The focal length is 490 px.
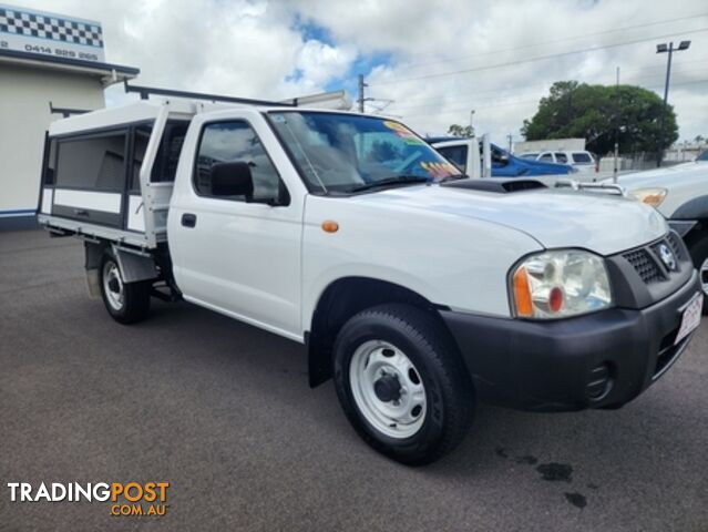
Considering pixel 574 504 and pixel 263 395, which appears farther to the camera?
pixel 263 395

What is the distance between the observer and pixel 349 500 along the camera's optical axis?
240cm

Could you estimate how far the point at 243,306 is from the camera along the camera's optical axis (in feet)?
11.2

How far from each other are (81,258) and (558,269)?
9686mm

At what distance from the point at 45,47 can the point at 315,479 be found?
1608 centimetres

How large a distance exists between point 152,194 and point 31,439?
6.35 feet

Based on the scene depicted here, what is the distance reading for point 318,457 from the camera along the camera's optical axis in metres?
2.77

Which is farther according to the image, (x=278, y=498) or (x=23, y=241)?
(x=23, y=241)

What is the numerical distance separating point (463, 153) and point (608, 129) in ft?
201

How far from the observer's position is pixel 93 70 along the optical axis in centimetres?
1478

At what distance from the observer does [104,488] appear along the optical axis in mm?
2547

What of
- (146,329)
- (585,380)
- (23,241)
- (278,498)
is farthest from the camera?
(23,241)

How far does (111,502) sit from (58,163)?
443 cm

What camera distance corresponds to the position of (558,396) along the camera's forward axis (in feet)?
6.81

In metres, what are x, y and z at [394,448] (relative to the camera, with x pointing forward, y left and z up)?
(2.63, -0.22, -0.97)

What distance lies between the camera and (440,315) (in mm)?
2303

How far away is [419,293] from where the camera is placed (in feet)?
7.72

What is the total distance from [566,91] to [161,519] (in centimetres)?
7130

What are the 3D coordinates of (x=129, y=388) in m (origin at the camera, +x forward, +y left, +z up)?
(3.71, 1.69, -0.92)

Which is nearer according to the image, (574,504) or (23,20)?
(574,504)

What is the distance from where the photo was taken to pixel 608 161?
33.6 m

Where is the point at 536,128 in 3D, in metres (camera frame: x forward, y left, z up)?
(65.75, -24.42, 18.42)

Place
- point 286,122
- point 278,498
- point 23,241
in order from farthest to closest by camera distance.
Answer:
point 23,241 > point 286,122 > point 278,498
